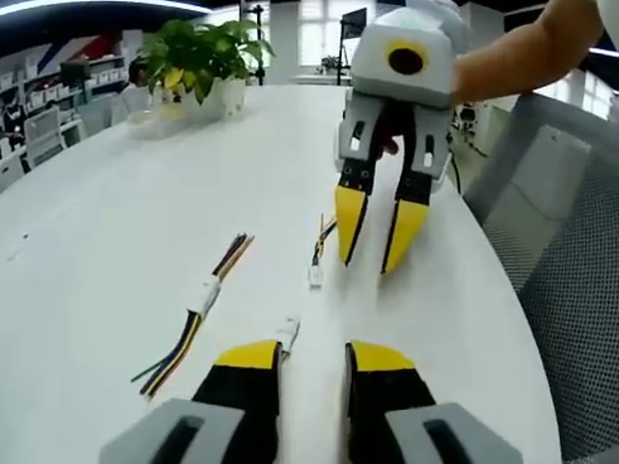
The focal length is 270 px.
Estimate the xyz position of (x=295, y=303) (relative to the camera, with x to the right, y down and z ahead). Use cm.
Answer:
(-1.0, 4.8, 17.6)

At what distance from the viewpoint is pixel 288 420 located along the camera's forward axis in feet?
0.36

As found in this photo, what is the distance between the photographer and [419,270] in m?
0.20

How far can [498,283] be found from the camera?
180 millimetres

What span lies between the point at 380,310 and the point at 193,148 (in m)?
0.46

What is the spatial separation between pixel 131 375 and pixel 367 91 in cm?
25.6

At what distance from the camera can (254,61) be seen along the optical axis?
0.63 metres

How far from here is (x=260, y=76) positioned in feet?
6.32

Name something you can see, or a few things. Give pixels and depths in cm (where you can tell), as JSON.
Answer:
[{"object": "green potted plant", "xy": [198, 63], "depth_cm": 52.0}, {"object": "broad white round table", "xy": [82, 246]}]

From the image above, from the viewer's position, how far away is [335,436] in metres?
0.10

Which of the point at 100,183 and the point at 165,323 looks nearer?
the point at 165,323

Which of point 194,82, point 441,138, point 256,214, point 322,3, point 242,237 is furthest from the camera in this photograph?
point 322,3

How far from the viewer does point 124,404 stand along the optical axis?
0.10 meters

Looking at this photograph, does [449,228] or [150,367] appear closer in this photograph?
[150,367]

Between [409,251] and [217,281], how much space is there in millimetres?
158

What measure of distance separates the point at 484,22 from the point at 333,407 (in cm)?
551.9

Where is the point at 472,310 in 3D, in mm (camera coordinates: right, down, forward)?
(117, 59, 161)

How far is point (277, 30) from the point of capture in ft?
13.98
